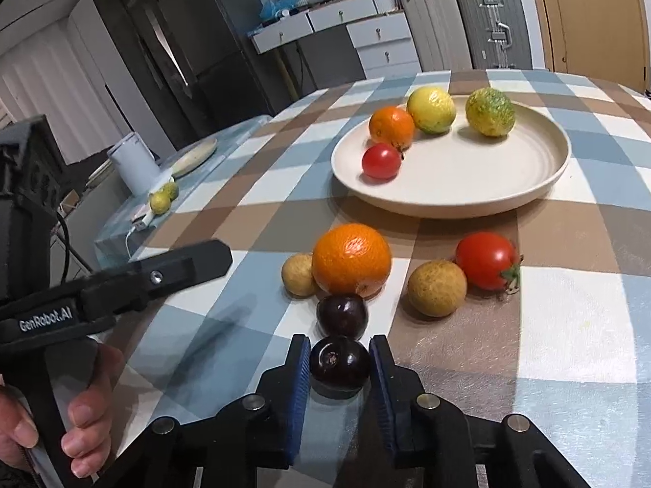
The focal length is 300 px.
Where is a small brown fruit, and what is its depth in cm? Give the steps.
Position in the image: (297, 275)
Edge pixels: (293, 254), (303, 299)
Size in pixels = sqrt((303 - 293)**2 + (299 - 254)**2) = 46 px
Physical size ~ 2.6 cm
Distance from the camera = focal length * physical size / size in pixels = 300 * 2.6 / 46 = 17.0 cm
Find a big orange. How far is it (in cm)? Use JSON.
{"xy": [351, 265], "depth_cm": 14.0}
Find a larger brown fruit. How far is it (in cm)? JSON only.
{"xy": [437, 287], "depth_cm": 12.9}
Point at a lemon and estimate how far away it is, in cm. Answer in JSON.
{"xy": [430, 110], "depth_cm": 23.4}
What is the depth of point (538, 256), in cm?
14.2
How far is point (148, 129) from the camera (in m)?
2.477
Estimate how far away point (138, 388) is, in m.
0.177
